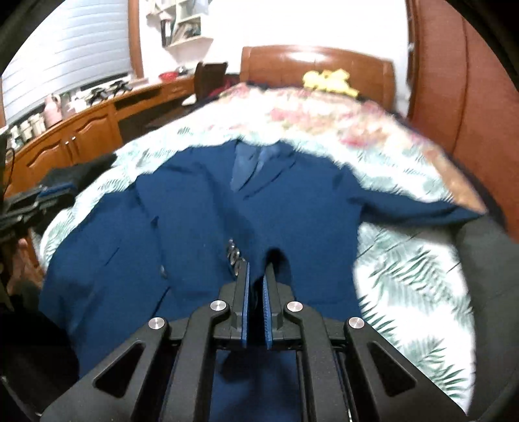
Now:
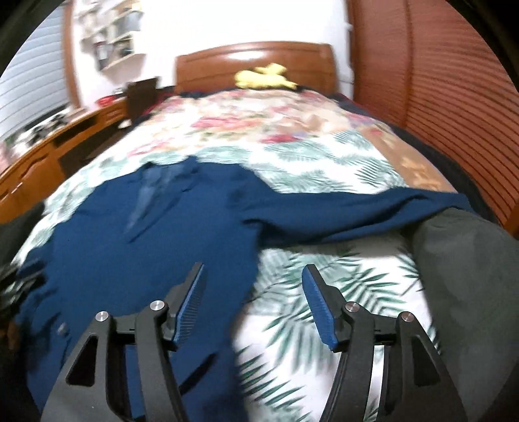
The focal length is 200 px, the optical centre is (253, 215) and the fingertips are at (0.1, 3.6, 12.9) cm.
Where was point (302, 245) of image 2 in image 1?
[388, 224]
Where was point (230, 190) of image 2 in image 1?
[330, 174]
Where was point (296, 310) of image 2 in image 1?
[387, 266]
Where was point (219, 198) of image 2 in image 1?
[321, 178]
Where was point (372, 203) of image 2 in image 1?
[432, 205]
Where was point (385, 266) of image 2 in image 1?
[440, 249]
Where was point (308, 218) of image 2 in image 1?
[393, 205]
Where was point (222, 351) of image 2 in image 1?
[347, 287]
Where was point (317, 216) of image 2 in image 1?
[399, 205]
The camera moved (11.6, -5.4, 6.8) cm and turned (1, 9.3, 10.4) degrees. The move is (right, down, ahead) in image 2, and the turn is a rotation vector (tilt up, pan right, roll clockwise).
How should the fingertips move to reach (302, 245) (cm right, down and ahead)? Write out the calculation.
In image 1: (388, 224)
Lens distortion: too large to triangulate
Depth by eye ≈ 25.8 cm
Right of the camera ≈ 6.5 cm
Down from the camera ≈ 4.0 cm
From the fingertips = (right, down, depth) - fingertips = (6.5, 4.0, 25.8) - (0.1, 3.6, 12.9) = (6.4, 0.4, 12.9) cm
Would the fingertips close on that exact spot? no
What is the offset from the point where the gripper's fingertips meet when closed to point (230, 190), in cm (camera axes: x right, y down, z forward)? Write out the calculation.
In image 1: (330, 174)
Lens distortion: too large to triangulate
Depth by eye ≈ 34.3 cm
Right of the camera = (x - centre x) · depth / focal length = (230 - 253) · 34.3 / 200 = -3.9 cm
Down from the camera = (y - centre y) · depth / focal length = (190 - 215) · 34.3 / 200 = -4.3 cm
From the fingertips = (right, down, depth) - fingertips = (-3.9, -4.3, 34.3) - (0.1, 3.6, 12.9) = (-4.0, -7.9, 21.4) cm
Would the fingertips close on that exact spot? no
